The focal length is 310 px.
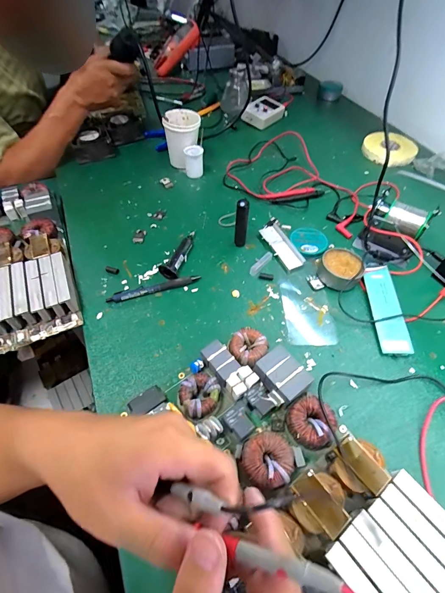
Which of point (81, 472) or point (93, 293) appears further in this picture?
point (93, 293)

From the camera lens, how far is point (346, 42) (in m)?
0.907

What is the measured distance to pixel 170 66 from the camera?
96.3cm

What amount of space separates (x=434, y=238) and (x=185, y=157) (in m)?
0.482

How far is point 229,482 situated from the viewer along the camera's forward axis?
190 millimetres

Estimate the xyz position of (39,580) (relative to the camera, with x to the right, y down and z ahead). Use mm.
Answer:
(-161, 250, 275)

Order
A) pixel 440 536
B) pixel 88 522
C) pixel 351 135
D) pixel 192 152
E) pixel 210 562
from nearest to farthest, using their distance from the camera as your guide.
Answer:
pixel 210 562 → pixel 88 522 → pixel 440 536 → pixel 192 152 → pixel 351 135

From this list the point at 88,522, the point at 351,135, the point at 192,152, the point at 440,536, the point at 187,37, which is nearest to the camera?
the point at 88,522

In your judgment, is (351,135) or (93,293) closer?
(93,293)

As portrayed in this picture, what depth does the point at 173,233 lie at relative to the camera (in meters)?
0.540

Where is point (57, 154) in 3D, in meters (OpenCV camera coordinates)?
(-0.341, -0.294, 0.646)

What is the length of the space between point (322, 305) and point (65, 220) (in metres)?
0.470

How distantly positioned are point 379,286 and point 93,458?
428mm

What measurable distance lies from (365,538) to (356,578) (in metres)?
0.030

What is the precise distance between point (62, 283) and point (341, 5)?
3.276 feet

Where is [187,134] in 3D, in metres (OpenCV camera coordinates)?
(-0.067, -0.316, 0.608)

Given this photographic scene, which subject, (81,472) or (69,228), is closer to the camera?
(81,472)

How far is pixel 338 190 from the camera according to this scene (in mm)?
613

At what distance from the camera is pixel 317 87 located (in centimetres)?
88.2

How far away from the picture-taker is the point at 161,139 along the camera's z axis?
710 millimetres

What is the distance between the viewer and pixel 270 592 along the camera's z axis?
0.155 meters

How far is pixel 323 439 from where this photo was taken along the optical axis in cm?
32.2
